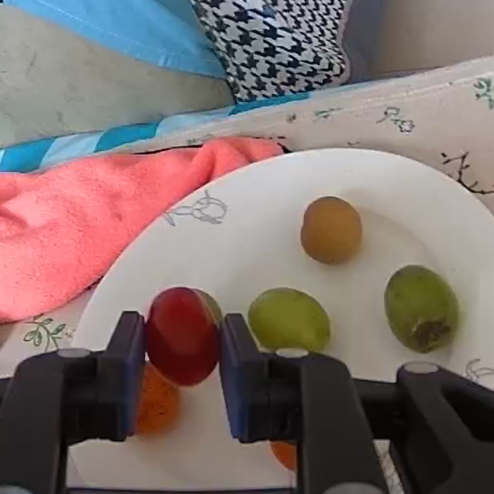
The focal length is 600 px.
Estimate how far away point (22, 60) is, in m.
0.444
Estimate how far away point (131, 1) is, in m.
0.372
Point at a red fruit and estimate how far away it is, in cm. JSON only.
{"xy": [183, 343], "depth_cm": 13.4}
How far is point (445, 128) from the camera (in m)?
0.290
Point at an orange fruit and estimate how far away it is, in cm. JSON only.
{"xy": [156, 412], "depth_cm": 22.7}
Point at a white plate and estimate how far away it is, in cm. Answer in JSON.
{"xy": [232, 243], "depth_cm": 29.5}
